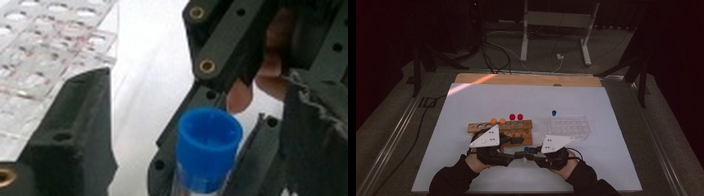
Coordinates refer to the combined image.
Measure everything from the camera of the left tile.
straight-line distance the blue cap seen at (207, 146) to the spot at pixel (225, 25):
54 mm
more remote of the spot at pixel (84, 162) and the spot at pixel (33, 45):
the spot at pixel (33, 45)
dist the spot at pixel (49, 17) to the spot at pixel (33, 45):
46 mm
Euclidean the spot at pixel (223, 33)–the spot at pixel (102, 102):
66 mm
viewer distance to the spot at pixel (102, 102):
93 mm
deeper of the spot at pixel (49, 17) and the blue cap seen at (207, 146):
the spot at pixel (49, 17)
